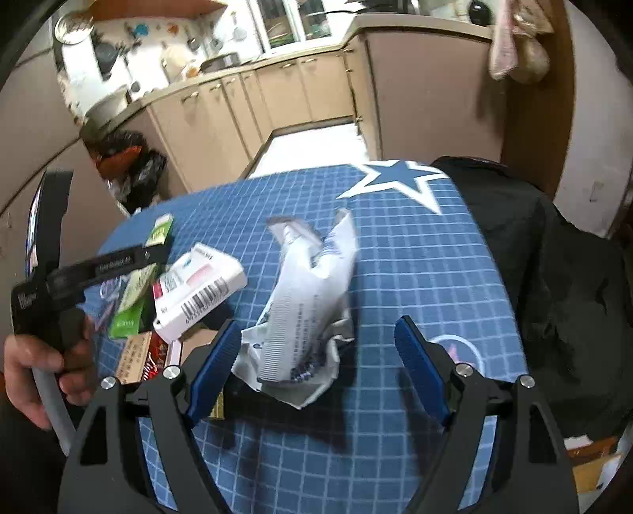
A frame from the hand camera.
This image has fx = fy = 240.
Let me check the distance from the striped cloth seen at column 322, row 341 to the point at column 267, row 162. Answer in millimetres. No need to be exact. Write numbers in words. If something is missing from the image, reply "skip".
skip
